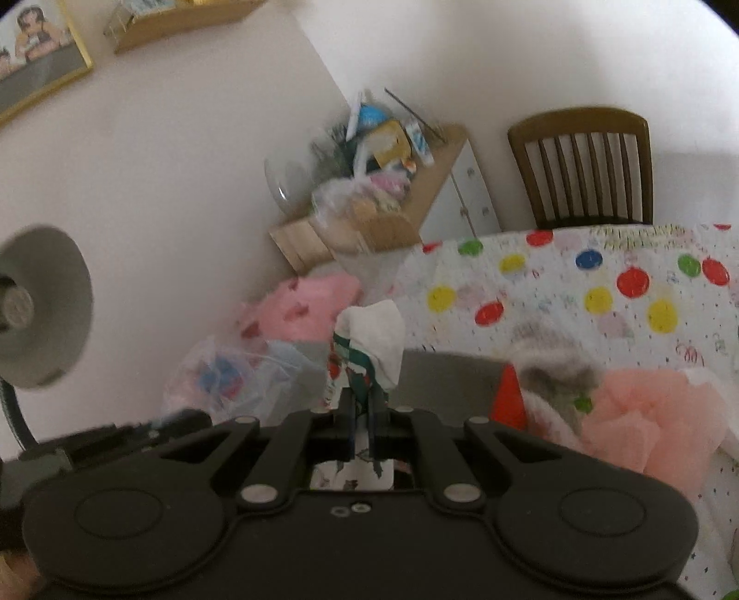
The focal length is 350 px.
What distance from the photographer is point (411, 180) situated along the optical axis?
77.1cm

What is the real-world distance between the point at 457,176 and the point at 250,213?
509mm

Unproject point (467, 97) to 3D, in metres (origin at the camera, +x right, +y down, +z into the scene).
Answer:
(0.311, -0.656, 0.856)

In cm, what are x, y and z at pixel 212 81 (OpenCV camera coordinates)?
(-35.5, -54.8, 61.5)

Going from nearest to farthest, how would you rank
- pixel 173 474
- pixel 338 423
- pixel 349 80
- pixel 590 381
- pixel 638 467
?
1. pixel 173 474
2. pixel 338 423
3. pixel 638 467
4. pixel 590 381
5. pixel 349 80

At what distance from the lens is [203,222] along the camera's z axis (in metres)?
0.627

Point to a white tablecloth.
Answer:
(554, 286)

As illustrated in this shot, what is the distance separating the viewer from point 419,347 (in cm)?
40.9

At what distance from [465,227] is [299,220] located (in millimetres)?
403

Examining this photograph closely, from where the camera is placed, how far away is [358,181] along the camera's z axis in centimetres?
64.3

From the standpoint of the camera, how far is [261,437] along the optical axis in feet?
0.296

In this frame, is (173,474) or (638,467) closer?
(173,474)

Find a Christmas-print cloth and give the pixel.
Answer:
[370,342]

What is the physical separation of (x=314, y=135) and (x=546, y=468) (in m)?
0.813

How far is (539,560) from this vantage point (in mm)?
39

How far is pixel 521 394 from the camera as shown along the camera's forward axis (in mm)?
221

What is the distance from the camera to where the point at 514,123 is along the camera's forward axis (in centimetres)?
85.5

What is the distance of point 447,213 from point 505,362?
577 mm

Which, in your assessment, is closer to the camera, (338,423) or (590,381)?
(338,423)
